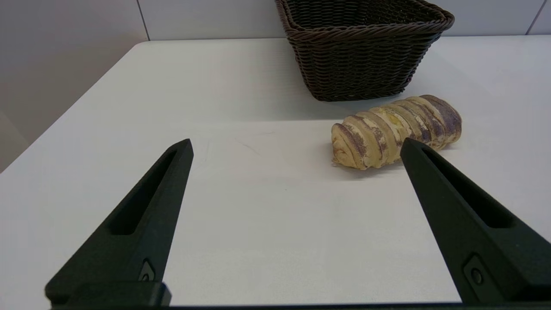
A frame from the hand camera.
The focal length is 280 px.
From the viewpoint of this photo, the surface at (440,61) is 49 centimetres away.
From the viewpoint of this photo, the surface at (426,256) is 21 centimetres away.
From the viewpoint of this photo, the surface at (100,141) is 33 centimetres away.
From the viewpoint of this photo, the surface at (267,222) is 24 centimetres away.
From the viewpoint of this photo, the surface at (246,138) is 33 centimetres away.
